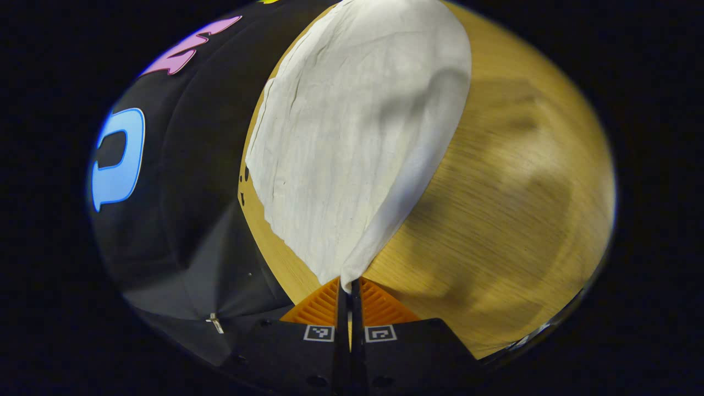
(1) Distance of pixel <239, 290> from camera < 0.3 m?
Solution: No.
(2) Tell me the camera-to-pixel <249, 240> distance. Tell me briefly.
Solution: I'd estimate 0.650 m.
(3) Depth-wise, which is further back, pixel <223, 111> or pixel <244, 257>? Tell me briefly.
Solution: pixel <244, 257>
